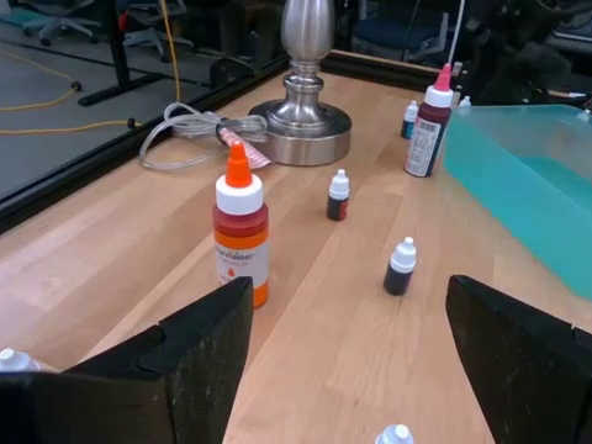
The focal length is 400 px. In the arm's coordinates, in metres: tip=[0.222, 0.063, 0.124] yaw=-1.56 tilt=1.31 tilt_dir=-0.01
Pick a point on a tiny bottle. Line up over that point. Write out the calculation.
Tiny bottle: at (341, 183)
Where the gripper would land: below the image
Offset right in the image ≈ 0.019 m
Offset up in the image ≈ 0.238 m
Image right, in the arm's axes = (cos(yaw), sin(yaw)) = (cos(-1.56), sin(-1.56)) = (0.011, -1.000)
Image up, in the arm's axes = (-sin(yaw), cos(yaw)) = (1.000, 0.011)
Move = offset right × image right + offset up × image up = 0.019 × (0.011, -1.000) + 0.238 × (1.000, 0.011) = (0.238, -0.016) m
New position = tip + move = (0.222, 0.063) + (0.238, -0.016) = (0.460, 0.047) m
Length of the move = √(0.238² + (-0.016)²) = 0.239 m
Lined up before moving (within 0.02 m)? 0.239 ≥ 0.02, so no
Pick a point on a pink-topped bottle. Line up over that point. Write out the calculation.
Pink-topped bottle: at (433, 115)
Where the gripper would land: below the image
Offset right in the image ≈ 0.113 m
Offset up in the image ≈ 0.326 m
Image right, in the arm's axes = (cos(yaw), sin(yaw)) = (cos(-1.56), sin(-1.56)) = (0.011, -1.000)
Image up, in the arm's axes = (-sin(yaw), cos(yaw)) = (1.000, 0.011)
Move = offset right × image right + offset up × image up = 0.113 × (0.011, -1.000) + 0.326 × (1.000, 0.011) = (0.327, -0.109) m
New position = tip + move = (0.222, 0.063) + (0.327, -0.109) = (0.549, -0.046) m
Length of the move = √(0.327² + (-0.109)²) = 0.345 m
Lined up before moving (within 0.02 m)? 0.345 ≥ 0.02, so no
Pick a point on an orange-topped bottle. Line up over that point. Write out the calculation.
Orange-topped bottle: at (238, 209)
Where the gripper would land: below the image
Offset right in the image ≈ -0.052 m
Offset up in the image ≈ 0.118 m
Image right, in the arm's axes = (cos(yaw), sin(yaw)) = (cos(-1.56), sin(-1.56)) = (0.011, -1.000)
Image up, in the arm's axes = (-sin(yaw), cos(yaw)) = (1.000, 0.011)
Move = offset right × image right + offset up × image up = -0.052 × (0.011, -1.000) + 0.118 × (1.000, 0.011) = (0.117, 0.053) m
New position = tip + move = (0.222, 0.063) + (0.117, 0.053) = (0.339, 0.116) m
Length of the move = √(0.117² + 0.053²) = 0.128 m
Lined up before moving (within 0.02 m)? 0.128 ≥ 0.02, so no
